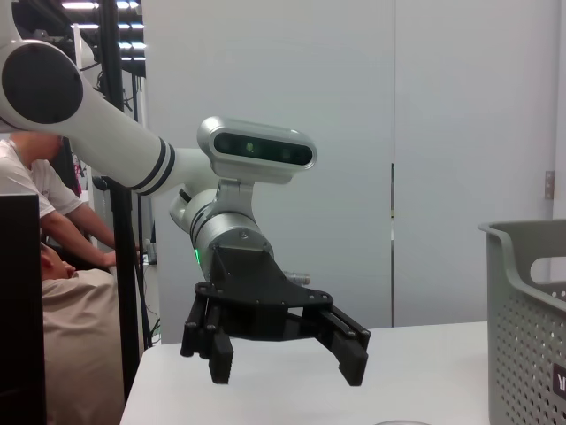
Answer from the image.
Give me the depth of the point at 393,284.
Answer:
90 centimeters
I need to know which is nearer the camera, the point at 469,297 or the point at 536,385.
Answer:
The point at 536,385
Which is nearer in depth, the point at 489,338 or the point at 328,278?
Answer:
The point at 489,338
